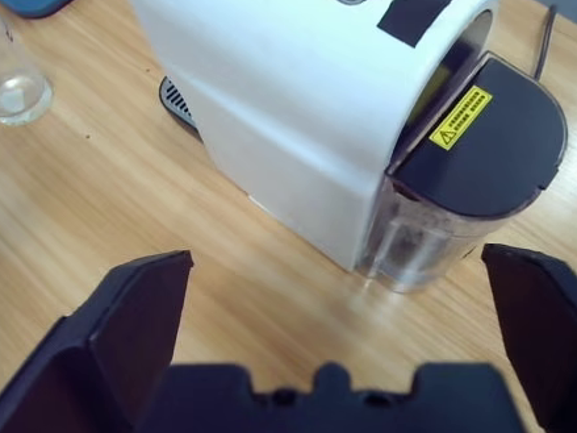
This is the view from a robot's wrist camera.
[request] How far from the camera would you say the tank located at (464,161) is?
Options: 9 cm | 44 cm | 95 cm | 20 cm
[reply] 20 cm
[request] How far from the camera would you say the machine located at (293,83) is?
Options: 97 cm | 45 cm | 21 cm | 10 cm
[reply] 21 cm
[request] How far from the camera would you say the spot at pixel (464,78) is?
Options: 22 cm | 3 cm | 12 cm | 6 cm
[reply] 22 cm
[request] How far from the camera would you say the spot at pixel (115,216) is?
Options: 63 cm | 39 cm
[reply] 39 cm
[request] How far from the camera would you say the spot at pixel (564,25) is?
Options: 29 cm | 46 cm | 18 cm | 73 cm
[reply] 46 cm
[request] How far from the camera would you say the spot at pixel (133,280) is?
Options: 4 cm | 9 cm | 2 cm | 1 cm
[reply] 9 cm
